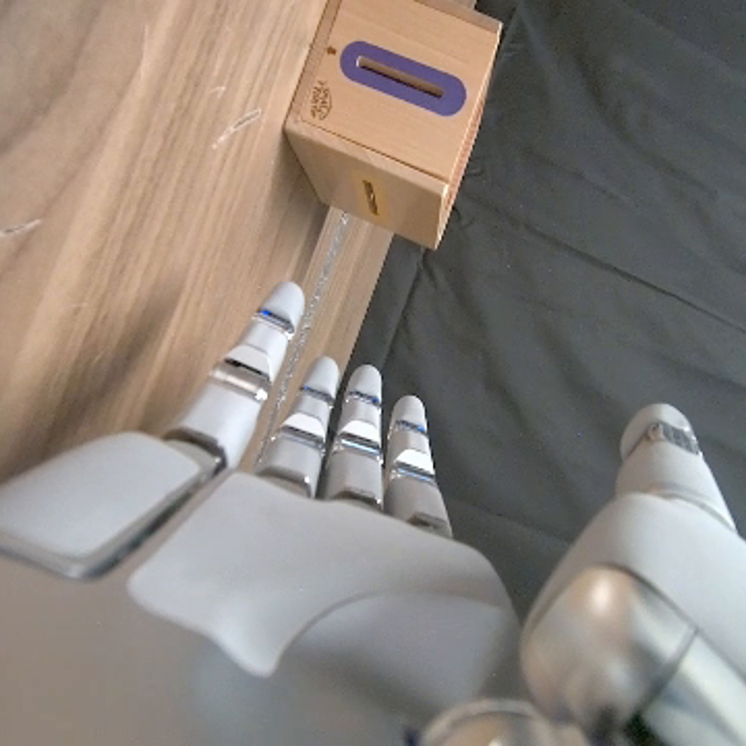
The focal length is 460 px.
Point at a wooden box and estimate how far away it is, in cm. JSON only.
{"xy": [396, 73], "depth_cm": 23.3}
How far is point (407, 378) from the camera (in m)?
0.66
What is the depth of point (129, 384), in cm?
18.2
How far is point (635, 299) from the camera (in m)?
0.70
